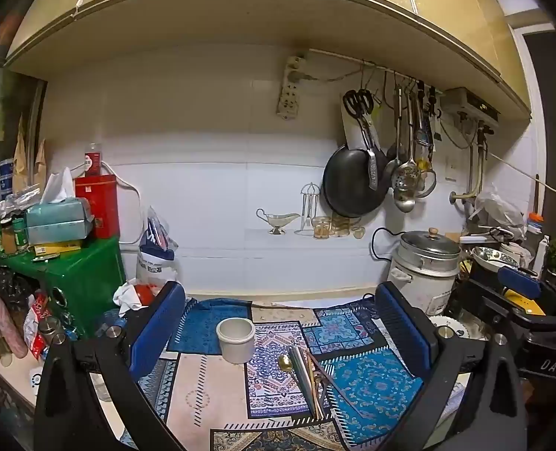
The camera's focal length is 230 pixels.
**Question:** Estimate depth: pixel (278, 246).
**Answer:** 72.7 cm

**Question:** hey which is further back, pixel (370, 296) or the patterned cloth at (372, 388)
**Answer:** Pixel (370, 296)

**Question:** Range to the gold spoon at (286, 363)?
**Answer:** 48.8 cm

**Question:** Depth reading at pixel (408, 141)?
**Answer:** 60.3 cm

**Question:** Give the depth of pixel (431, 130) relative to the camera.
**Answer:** 60.3 cm

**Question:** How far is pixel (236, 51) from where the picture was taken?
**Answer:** 53.3 cm

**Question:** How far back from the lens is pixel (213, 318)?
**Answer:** 65.9 cm

